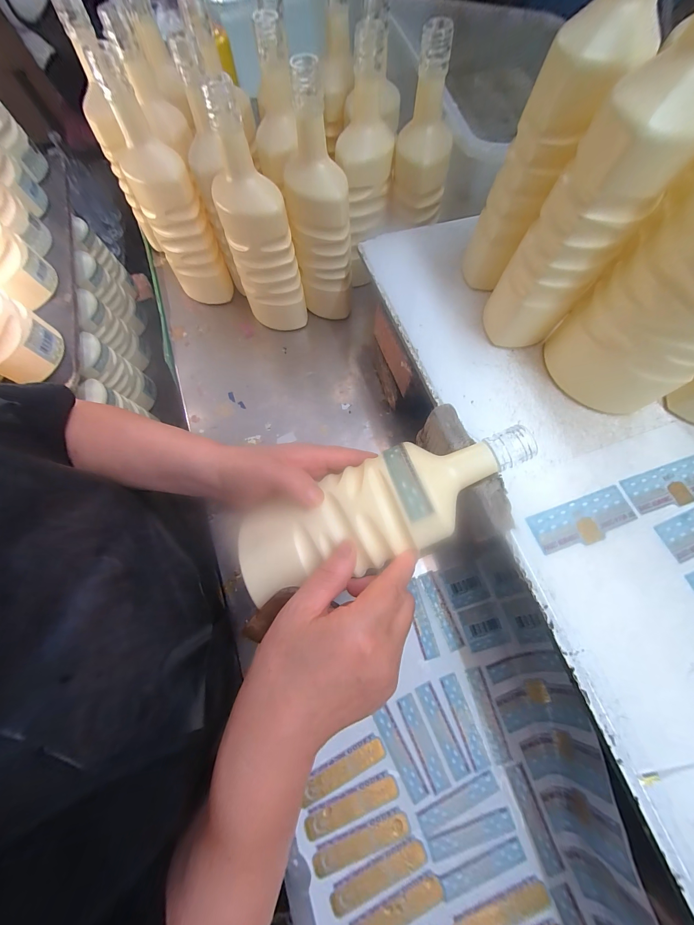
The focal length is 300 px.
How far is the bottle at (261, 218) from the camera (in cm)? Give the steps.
Endpoints: (208, 78), (291, 330)
True size ~ 34.1 cm
Apparent size = sqrt((291 - 208)**2 + (330 - 78)**2) = 265 px
Distance = focal length * true size / apparent size = 300 * 34.1 / 265 = 38.6 cm
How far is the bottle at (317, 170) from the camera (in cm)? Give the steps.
Endpoints: (303, 54), (327, 319)
True size ~ 35.0 cm
Apparent size = sqrt((327 - 303)**2 + (319 - 54)**2) = 266 px
Distance = focal length * true size / apparent size = 300 * 35.0 / 266 = 39.5 cm
